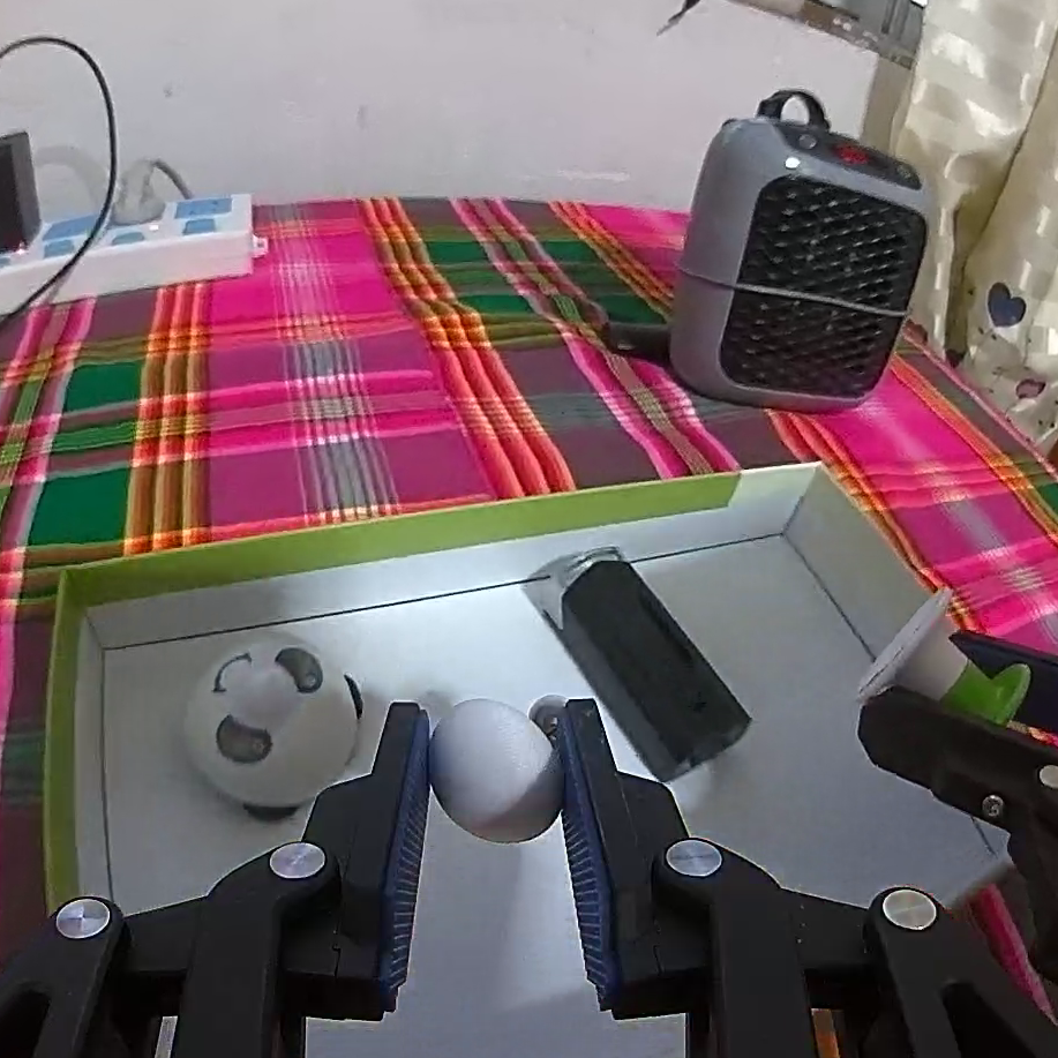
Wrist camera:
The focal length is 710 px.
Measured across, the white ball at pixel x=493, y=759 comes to 24 mm.
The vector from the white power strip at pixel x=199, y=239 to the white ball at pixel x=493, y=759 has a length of 337 mm.
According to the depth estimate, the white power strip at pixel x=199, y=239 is 332 mm from the camera.
